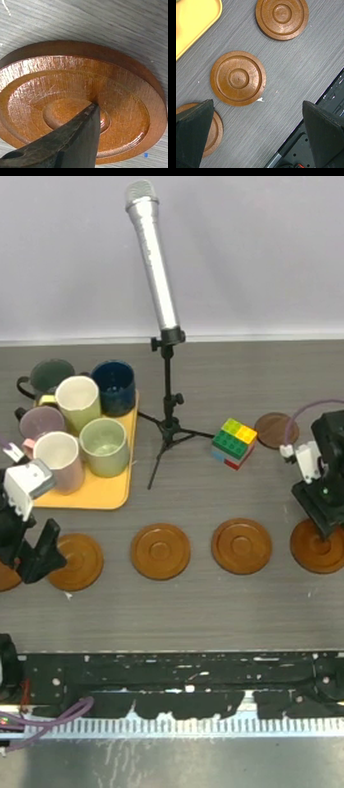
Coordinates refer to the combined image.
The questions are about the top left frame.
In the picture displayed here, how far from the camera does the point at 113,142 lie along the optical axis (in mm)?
167

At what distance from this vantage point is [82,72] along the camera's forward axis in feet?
0.412

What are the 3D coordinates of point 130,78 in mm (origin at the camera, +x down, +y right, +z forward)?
(-3, 24, 124)

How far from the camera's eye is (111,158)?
0.182 m

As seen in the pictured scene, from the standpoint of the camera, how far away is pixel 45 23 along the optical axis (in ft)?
0.382

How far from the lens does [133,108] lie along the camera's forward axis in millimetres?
140

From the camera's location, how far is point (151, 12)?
103mm

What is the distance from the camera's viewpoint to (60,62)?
12.2 cm

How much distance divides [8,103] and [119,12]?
8.3cm

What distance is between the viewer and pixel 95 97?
0.138 m

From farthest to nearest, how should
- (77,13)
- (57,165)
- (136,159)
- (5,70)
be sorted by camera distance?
(136,159), (5,70), (77,13), (57,165)

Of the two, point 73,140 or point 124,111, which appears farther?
point 124,111

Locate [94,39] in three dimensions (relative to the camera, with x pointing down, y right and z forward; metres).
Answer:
(-0.021, 0.006, 0.119)

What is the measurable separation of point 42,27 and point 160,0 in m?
0.055

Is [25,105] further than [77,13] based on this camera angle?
Yes

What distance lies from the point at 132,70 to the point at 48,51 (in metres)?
0.041

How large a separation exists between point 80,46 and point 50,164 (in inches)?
2.54

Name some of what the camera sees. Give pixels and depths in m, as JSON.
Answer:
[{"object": "wooden coaster", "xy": [43, 88], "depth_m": 0.138}]
